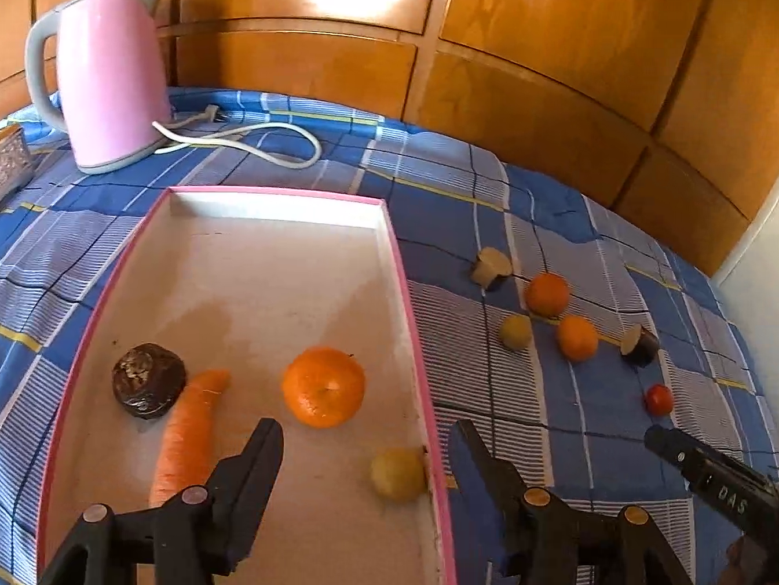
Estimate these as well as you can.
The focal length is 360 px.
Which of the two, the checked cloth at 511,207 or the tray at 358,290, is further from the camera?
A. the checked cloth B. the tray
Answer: A
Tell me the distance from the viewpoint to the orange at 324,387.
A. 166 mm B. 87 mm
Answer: A
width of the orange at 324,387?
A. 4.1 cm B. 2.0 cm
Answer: A
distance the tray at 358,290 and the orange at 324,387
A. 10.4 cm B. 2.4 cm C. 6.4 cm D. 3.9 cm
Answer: A
